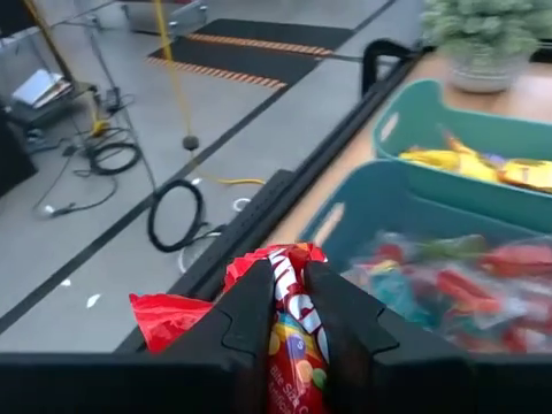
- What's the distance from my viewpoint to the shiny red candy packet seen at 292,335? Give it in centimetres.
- 8.2 centimetres.
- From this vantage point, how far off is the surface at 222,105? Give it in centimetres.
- 231.3 centimetres.
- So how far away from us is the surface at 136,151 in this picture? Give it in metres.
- 2.063 metres.
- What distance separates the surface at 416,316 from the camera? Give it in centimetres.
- 25.0 centimetres.
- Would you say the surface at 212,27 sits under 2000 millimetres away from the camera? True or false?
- False.
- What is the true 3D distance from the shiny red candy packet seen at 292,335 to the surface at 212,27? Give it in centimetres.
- 376.3 centimetres.
